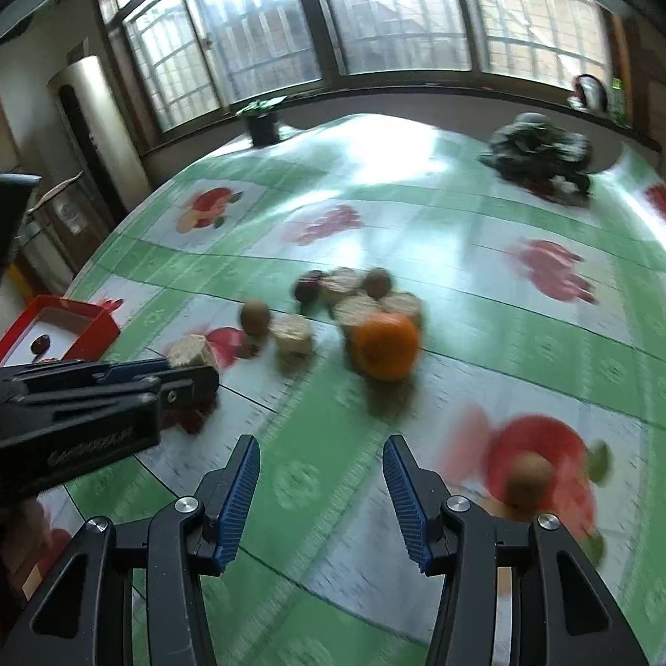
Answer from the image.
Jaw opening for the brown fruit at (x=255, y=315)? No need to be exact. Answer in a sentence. To grasp the brown fruit at (x=255, y=315), the gripper must open about 21 millimetres.
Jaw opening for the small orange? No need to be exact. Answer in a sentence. To grasp the small orange, the gripper must open about 34 millimetres.
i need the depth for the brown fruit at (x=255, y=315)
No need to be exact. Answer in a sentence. The brown fruit at (x=255, y=315) is at a depth of 198 millimetres.
